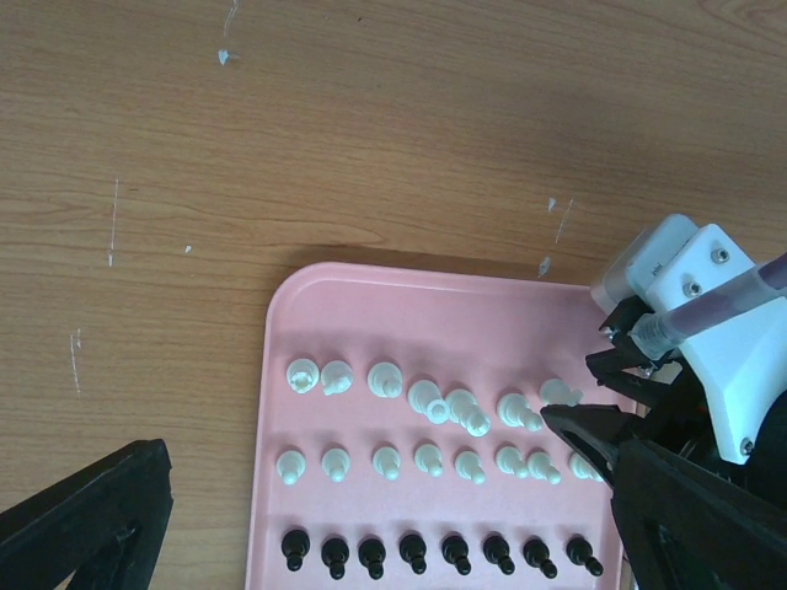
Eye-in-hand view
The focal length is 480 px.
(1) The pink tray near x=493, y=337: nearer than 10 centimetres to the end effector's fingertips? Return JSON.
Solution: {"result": false}
